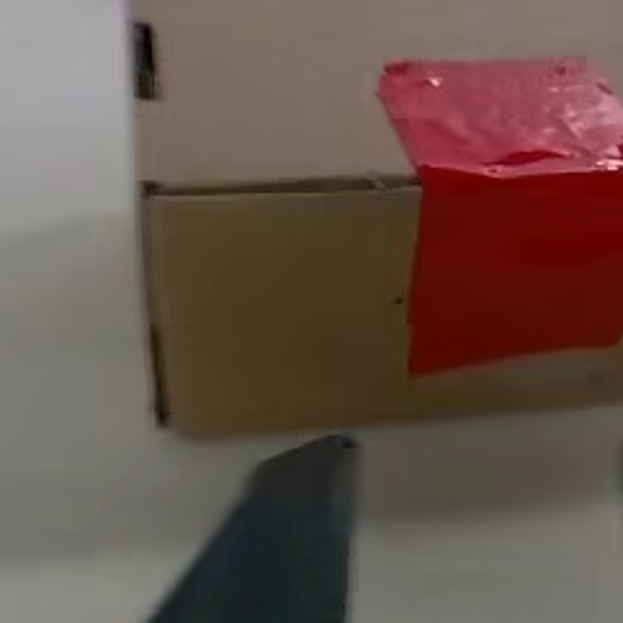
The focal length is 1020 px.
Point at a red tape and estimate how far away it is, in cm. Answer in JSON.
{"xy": [544, 181], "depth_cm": 17.7}
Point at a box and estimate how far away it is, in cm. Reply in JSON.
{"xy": [281, 199], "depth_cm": 16.9}
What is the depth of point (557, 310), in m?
0.200
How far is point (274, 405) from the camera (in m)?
0.202
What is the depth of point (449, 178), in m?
0.174
